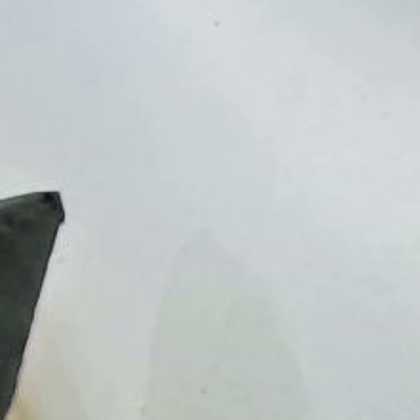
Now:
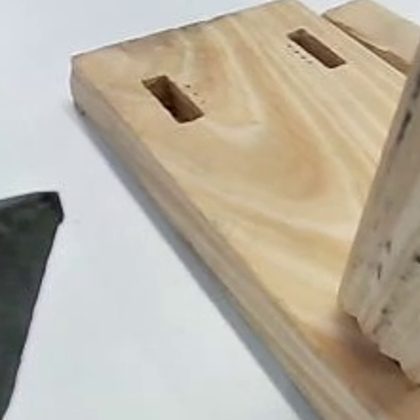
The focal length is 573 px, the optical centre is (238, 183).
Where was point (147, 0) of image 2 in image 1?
out of view
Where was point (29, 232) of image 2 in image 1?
on the gripper
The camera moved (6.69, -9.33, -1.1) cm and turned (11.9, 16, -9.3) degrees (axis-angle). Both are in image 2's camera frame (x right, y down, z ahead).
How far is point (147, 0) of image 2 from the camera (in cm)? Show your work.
Match in image 1: out of view, so can't triangulate
Depth ≈ 34.7 cm
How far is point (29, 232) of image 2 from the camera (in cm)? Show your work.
Match in image 1: it moves with the camera, so can't triangulate
Depth ≈ 8.7 cm
